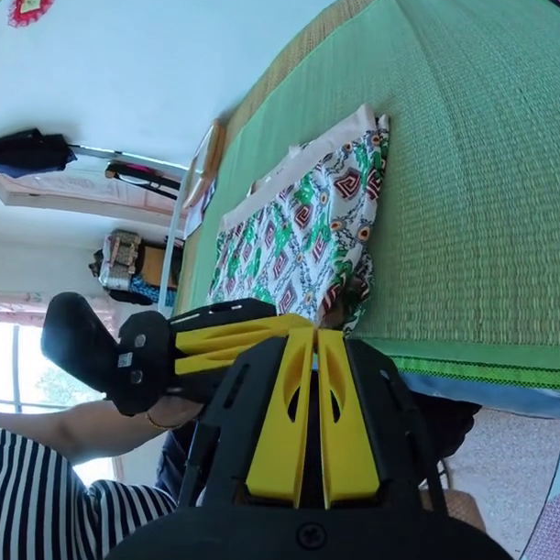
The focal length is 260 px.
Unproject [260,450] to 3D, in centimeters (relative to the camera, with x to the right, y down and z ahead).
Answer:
(-0.7, 4.6, 6.1)

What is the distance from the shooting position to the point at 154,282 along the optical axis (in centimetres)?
307.7

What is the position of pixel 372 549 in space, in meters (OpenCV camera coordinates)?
(0.017, 0.051, 0.029)

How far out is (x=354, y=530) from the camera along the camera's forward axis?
0.034m

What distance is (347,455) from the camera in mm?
57

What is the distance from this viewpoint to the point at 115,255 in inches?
107.00

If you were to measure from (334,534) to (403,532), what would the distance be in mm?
15

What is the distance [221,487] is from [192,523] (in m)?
0.014

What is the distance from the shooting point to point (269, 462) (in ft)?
0.188

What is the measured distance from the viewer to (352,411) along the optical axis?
0.071m

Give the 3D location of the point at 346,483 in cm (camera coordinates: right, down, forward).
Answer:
(1.6, 5.1, 5.0)

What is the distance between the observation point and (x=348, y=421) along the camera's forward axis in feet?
0.221

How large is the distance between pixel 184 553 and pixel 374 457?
0.054 meters

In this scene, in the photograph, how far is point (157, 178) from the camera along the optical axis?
173.7 cm

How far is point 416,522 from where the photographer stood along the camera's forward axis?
32mm

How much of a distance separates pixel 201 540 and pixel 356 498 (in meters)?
0.040
